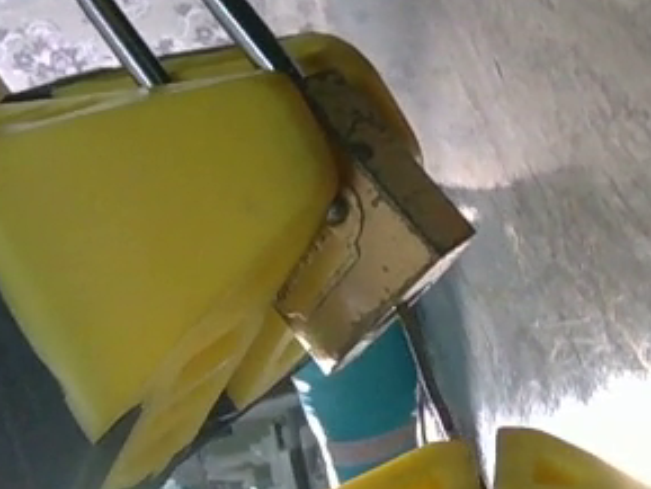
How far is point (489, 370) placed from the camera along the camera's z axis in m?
0.228

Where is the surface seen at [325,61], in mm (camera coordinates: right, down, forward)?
(0, -22, 104)

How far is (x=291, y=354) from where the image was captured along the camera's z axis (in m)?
0.142

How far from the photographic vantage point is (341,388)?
314 mm

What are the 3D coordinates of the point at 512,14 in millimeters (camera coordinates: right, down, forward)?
(34, -42, 155)

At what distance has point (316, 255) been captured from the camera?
105 millimetres

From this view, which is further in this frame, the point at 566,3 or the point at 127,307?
the point at 566,3

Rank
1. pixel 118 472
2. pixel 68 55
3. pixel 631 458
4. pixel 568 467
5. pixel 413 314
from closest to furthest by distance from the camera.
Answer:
pixel 568 467 < pixel 118 472 < pixel 631 458 < pixel 413 314 < pixel 68 55

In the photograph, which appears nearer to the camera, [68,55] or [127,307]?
[127,307]

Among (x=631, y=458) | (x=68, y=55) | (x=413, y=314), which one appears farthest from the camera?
(x=68, y=55)

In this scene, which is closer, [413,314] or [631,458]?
[631,458]

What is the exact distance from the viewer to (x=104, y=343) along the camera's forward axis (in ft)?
0.314

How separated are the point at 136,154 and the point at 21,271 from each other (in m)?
0.016

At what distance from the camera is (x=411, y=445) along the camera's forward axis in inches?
12.56

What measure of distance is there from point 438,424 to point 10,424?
0.218 meters

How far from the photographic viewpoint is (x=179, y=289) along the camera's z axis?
3.72 inches

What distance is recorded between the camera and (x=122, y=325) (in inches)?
3.75

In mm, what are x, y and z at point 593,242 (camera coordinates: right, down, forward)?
(44, 0, 141)

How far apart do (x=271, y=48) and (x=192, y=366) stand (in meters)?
0.038

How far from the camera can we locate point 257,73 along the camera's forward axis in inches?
3.73

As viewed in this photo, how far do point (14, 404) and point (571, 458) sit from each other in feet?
0.198

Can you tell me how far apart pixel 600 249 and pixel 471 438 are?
14.1 centimetres
